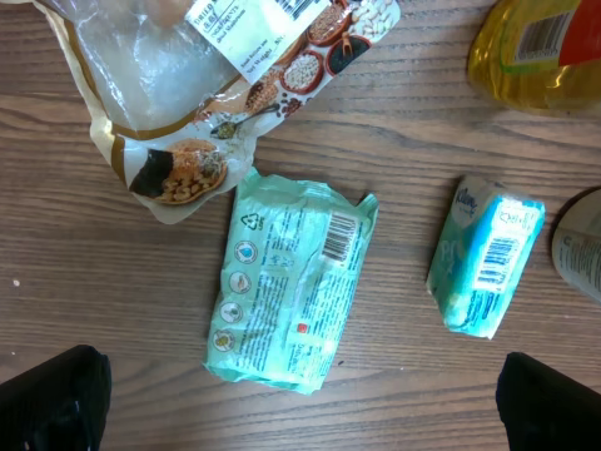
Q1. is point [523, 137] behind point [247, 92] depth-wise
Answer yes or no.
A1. Yes.

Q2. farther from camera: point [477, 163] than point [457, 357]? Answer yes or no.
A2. No.

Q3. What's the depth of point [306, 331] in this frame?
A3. 0.236 m.

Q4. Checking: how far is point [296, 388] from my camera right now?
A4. 0.246 m.

